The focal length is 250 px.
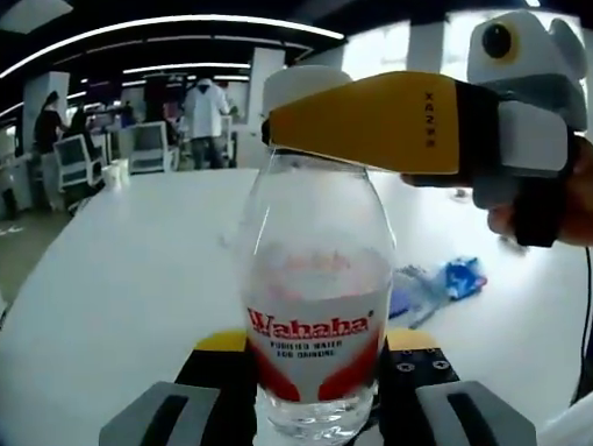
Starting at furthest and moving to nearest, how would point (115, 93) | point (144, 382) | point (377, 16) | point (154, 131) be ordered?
point (377, 16) → point (115, 93) → point (154, 131) → point (144, 382)

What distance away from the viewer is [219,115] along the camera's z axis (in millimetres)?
2505

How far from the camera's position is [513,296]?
34.8 cm

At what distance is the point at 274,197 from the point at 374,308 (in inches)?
1.84

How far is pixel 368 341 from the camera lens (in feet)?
0.248

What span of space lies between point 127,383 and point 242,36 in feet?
17.900

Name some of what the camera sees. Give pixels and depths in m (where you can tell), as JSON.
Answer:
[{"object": "white cap", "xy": [302, 86], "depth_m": 0.058}, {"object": "white table", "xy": [122, 287], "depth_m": 0.311}, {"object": "clear Wahaha water bottle", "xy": [316, 287]}]

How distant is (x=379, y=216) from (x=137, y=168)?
2674 mm

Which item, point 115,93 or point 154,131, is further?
point 115,93

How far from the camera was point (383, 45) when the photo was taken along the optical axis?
286.3 cm

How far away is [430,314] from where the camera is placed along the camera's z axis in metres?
0.320

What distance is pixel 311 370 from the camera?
0.074 metres

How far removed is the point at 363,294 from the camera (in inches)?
2.75

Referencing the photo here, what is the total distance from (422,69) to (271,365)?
3296mm

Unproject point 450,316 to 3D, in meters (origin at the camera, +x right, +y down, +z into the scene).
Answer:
(0.242, 0.148, 0.315)

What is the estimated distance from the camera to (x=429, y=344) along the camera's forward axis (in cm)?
8.1

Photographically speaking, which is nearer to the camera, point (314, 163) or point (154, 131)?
point (314, 163)

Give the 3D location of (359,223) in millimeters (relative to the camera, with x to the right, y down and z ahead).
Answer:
(18, 0, 70)
